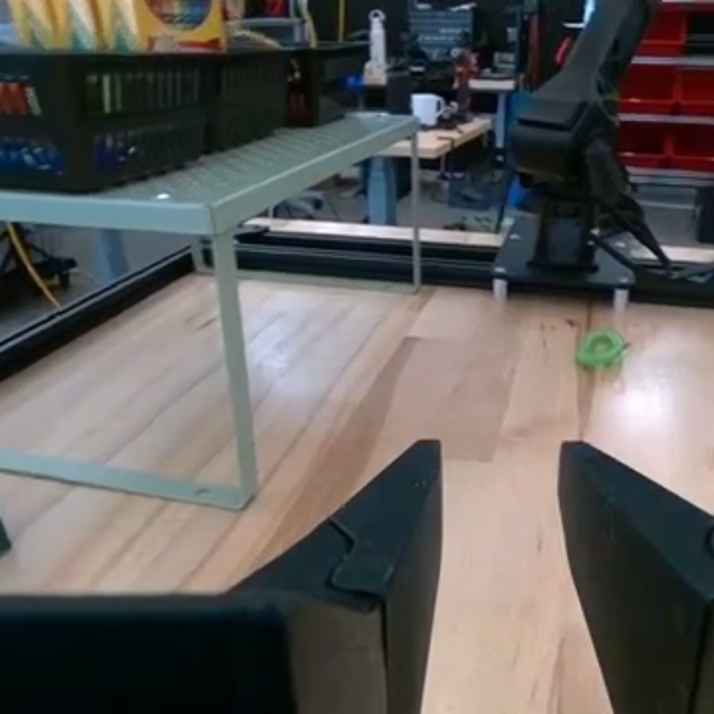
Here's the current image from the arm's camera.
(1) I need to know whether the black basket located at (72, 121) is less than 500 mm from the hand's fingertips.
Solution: yes
